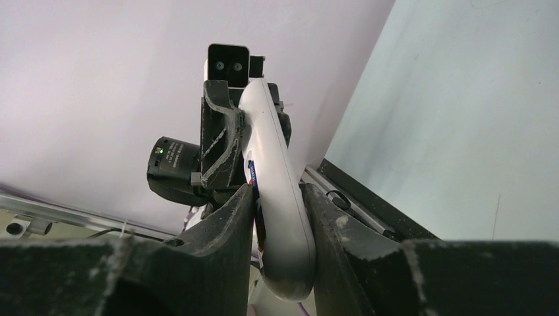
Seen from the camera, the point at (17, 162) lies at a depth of 59.2 centimetres.
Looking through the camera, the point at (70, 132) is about 60.0 centimetres away.
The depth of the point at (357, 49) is 70.7 centimetres.
